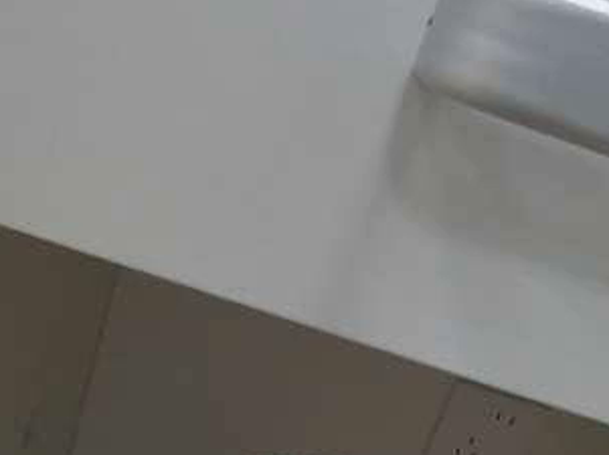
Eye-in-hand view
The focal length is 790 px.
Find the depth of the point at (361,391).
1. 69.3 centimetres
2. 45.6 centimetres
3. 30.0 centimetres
1
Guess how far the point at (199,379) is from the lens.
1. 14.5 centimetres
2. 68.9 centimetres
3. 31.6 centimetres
2
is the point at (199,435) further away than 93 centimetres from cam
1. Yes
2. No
2
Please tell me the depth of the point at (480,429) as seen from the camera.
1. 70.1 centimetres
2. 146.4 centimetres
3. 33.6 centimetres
1
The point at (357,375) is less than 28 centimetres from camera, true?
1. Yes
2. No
2
